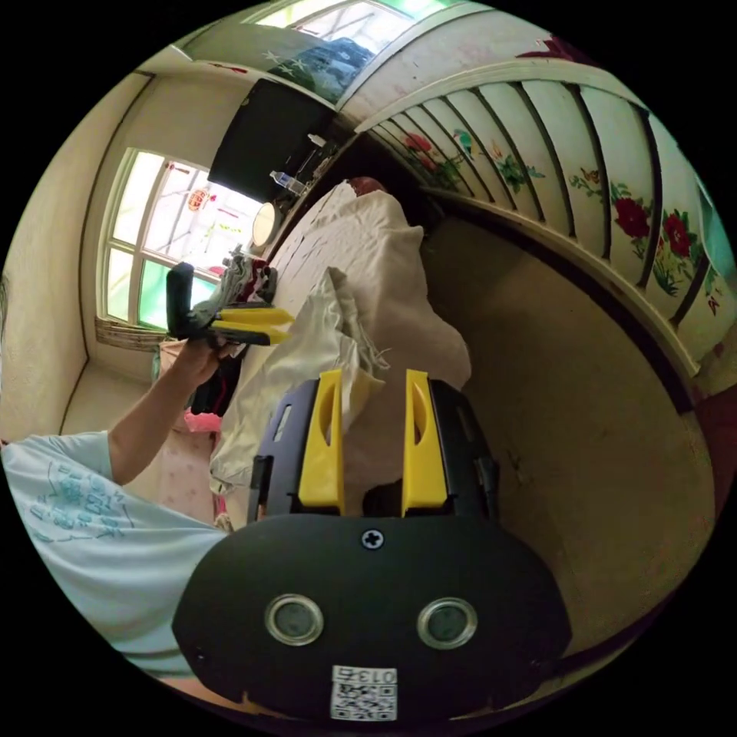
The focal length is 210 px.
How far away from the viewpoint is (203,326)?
237 mm

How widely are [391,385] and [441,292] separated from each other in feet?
3.824

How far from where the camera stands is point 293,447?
75 mm

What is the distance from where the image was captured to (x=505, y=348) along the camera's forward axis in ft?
2.859

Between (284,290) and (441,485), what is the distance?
69.8 cm

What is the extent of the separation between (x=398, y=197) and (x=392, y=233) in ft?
4.132

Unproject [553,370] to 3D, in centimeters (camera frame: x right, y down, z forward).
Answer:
(74.9, -1.9, 68.7)

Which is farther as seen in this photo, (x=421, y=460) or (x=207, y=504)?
(x=207, y=504)

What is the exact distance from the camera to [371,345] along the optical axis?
0.760 feet

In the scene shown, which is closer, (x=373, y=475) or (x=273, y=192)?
(x=373, y=475)

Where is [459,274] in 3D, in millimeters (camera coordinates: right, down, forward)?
(538, -600, 1140)

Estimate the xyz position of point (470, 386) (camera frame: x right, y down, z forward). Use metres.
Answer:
(0.481, 0.055, 0.962)

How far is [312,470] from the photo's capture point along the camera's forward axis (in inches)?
2.67

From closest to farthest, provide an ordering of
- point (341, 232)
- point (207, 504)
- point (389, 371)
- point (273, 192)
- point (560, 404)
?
point (389, 371) < point (341, 232) < point (560, 404) < point (273, 192) < point (207, 504)

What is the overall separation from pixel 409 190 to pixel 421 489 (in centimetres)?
159.4

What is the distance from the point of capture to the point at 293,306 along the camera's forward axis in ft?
1.592

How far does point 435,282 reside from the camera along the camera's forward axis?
1264mm

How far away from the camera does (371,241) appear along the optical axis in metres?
0.294

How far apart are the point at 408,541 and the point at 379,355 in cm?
20.1

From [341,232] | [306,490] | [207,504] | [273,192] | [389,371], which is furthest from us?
[207,504]

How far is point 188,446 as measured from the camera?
1.968 m

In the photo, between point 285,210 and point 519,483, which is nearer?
point 519,483
